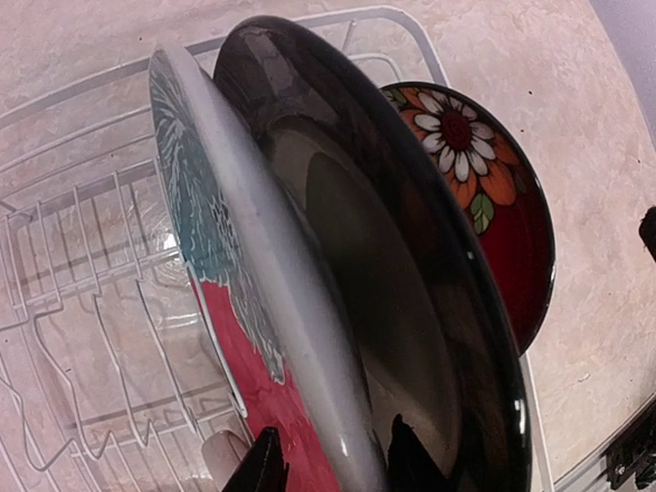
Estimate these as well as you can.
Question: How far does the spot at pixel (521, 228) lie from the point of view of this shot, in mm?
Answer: Roughly 151 mm.

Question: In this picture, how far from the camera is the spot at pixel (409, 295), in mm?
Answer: Approximately 69 mm.

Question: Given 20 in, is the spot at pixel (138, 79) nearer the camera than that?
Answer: Yes

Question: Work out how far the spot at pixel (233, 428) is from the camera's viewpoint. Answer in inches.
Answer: Approximately 10.1 in.

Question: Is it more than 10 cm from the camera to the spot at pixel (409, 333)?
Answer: No

